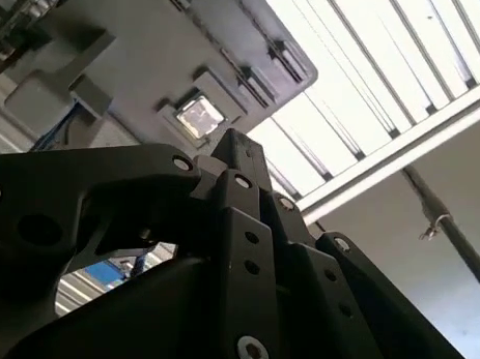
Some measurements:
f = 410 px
Query: Please report the distance between the lens and the square silver processor chip.
Result: around 0.371 m
Query: Do you know how wide the square silver processor chip is?
Result: around 0.034 m
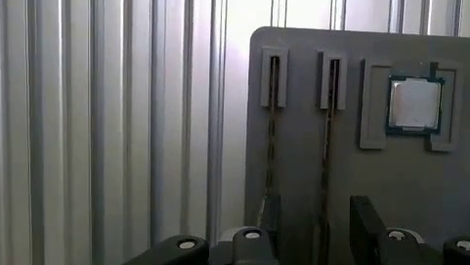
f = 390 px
Query: Please report the distance between the lens and the square silver processor chip.
Result: around 0.243 m
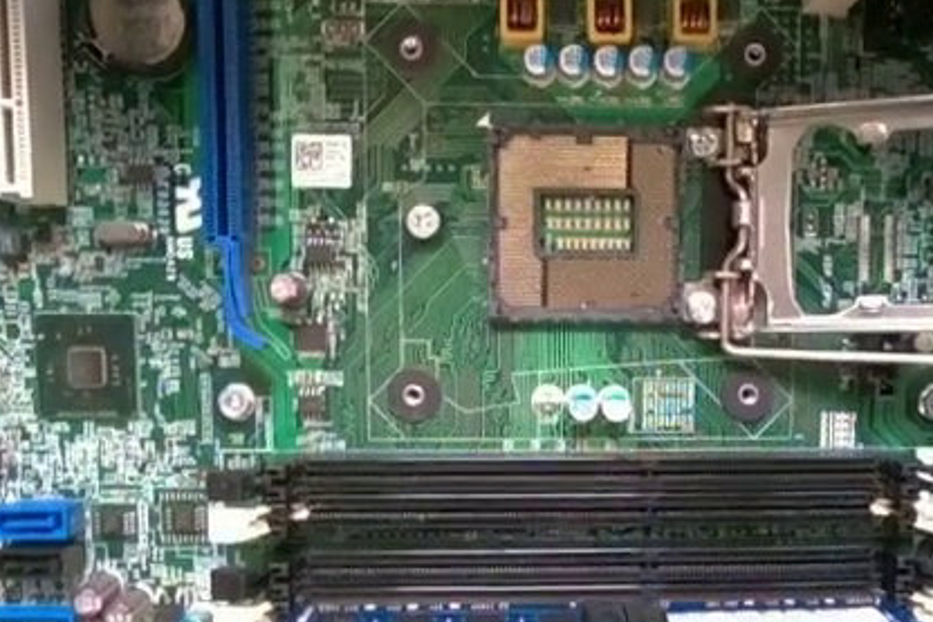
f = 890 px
Query: Please report the distance between the lens and the green motherboard.
Result: around 0.194 m
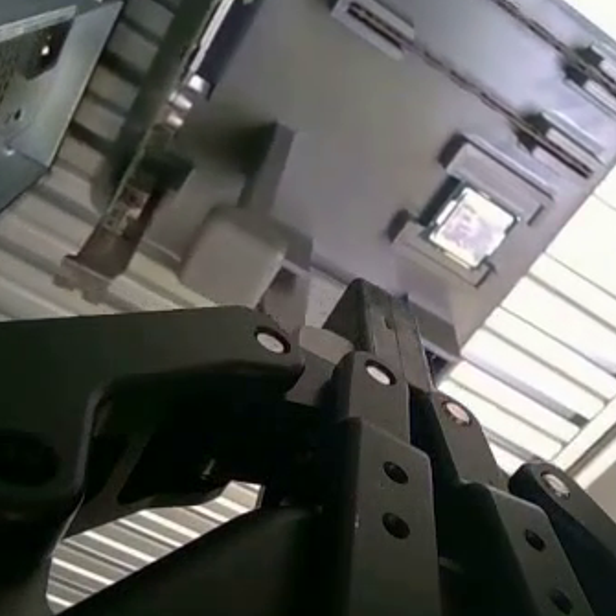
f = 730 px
Query: Please report the distance between the lens and the square silver processor chip.
Result: around 0.362 m
